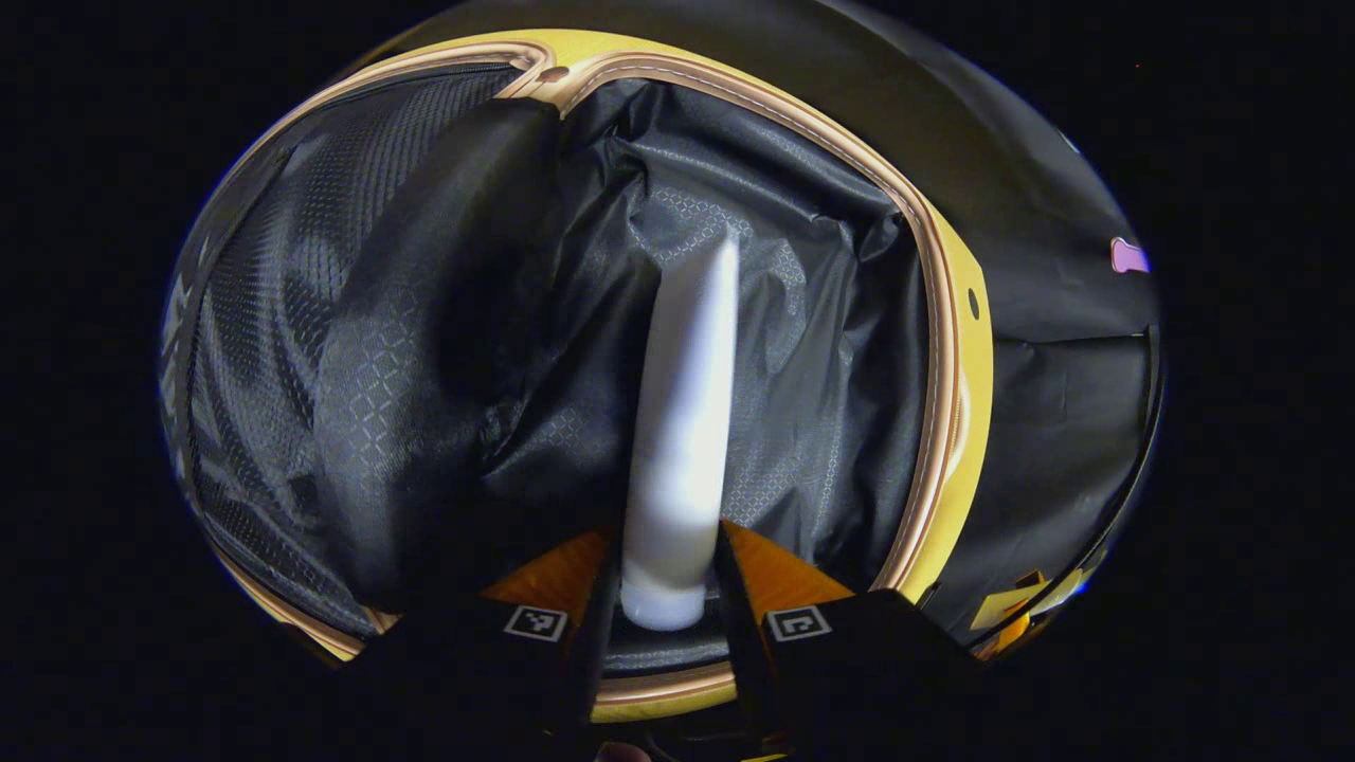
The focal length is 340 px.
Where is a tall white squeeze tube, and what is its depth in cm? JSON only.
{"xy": [680, 451], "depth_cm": 11.2}
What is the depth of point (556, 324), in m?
0.122
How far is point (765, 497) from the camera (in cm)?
15.9
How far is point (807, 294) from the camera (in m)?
0.172
